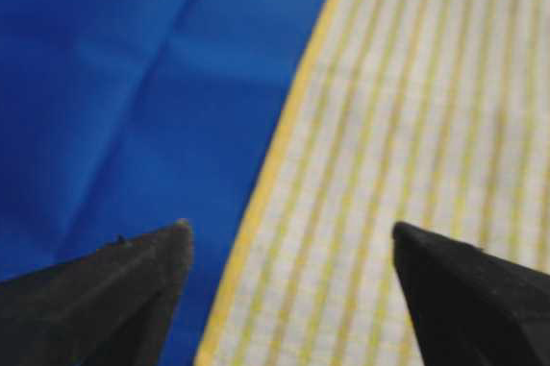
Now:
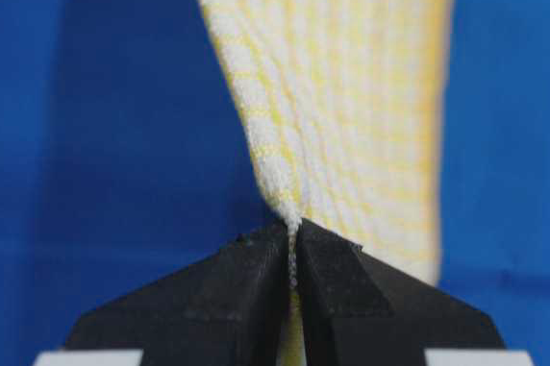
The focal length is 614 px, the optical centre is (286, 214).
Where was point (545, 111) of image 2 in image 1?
out of view
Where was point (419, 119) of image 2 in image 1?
out of view
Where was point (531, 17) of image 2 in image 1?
out of view
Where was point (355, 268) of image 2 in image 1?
on the gripper
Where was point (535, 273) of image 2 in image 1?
out of view
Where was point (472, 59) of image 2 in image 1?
out of view
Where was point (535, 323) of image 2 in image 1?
out of view
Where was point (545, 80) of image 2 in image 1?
out of view
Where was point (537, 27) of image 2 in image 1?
out of view
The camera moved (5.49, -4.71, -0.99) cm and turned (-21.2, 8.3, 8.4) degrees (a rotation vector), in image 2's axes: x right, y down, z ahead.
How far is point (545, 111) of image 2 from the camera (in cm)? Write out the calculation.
In image 1: out of view, so can't triangulate
Estimated depth ≈ 28.7 cm
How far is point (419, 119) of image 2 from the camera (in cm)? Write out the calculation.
In image 1: out of view, so can't triangulate
Estimated depth ≈ 27.5 cm
